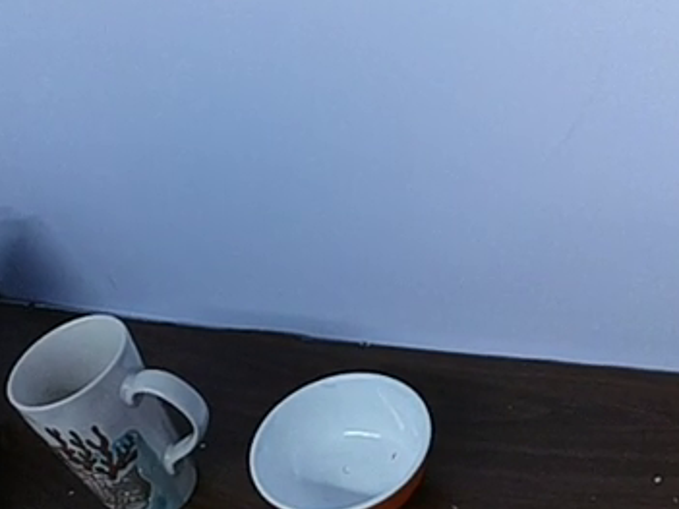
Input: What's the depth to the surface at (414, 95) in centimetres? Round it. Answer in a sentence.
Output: The surface at (414, 95) appears at a camera distance of 42 cm.
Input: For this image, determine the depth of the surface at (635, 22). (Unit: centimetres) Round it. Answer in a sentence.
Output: From where the picture was taken, the surface at (635, 22) is about 33 cm away.
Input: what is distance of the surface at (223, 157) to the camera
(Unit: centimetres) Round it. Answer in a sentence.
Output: Relative to the camera, the surface at (223, 157) sits at a depth of 53 cm.
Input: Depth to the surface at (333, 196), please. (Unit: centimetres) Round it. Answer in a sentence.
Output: In this image, the depth of the surface at (333, 196) is roughly 50 cm.
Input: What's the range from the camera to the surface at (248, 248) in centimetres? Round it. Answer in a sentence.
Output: The estimated depth of the surface at (248, 248) from the camera is 57 cm.
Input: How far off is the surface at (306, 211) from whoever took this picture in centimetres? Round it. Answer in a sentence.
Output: The z-distance from the camera to the surface at (306, 211) is 52 cm.
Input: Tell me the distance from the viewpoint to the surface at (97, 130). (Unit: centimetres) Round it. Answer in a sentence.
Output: Relative to the camera, the surface at (97, 130) sits at a depth of 57 cm.
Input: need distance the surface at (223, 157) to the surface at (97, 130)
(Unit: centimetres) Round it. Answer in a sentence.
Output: The estimated distance from the surface at (97, 130) to the surface at (223, 157) is 14 cm.
